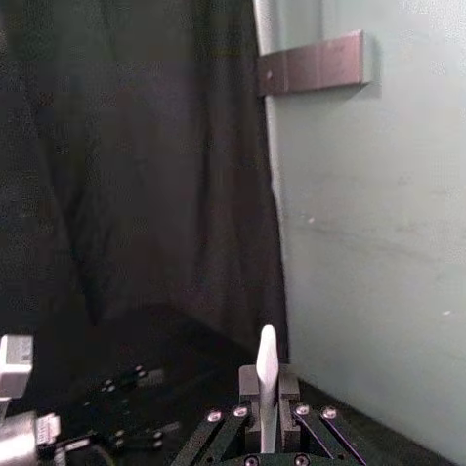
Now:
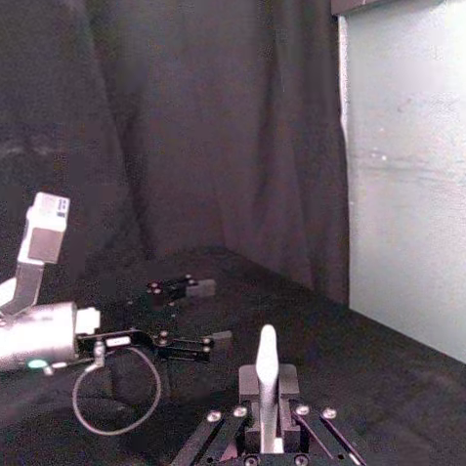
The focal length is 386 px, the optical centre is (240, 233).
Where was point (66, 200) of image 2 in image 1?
[29, 339]
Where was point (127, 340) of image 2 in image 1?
[86, 442]
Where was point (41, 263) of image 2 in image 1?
[7, 398]
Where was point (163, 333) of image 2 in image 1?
[119, 433]
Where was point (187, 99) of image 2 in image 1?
[128, 172]
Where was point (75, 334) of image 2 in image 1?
[37, 445]
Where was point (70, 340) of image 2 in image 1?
[32, 453]
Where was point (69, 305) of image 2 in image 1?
[30, 417]
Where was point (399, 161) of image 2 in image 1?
[323, 224]
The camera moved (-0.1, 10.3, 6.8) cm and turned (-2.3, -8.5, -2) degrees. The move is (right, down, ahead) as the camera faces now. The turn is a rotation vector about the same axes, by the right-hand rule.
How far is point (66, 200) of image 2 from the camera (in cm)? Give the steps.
In image 1: (29, 339)
Lens distortion: small
With the camera's turn undone = (29, 339) rotated by (2.3, 8.5, 2) degrees = (97, 310)
Parallax in y = 310 - 200 = 110 px
Pixels from centre = 310 - 233 = 77 px
Depth = (focal length · move down - pixels from centre · move ahead) / parallax = (386 · 10.3 - 77 · 6.8) / 110 = (3975.8 - 523.6) / 110 = 3452.2 / 110 = 31.4 cm
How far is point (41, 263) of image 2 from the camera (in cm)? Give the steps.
In image 1: (7, 398)
Lens distortion: small
With the camera's turn undone = (7, 398) rotated by (2.3, 8.5, 2) degrees = (77, 362)
Parallax in y = 362 - 263 = 99 px
Pixels from centre = 362 - 233 = 129 px
Depth = (focal length · move down - pixels from centre · move ahead) / parallax = (386 · 10.3 - 129 · 6.8) / 99 = (3975.8 - 877.2) / 99 = 3098.6 / 99 = 31.3 cm
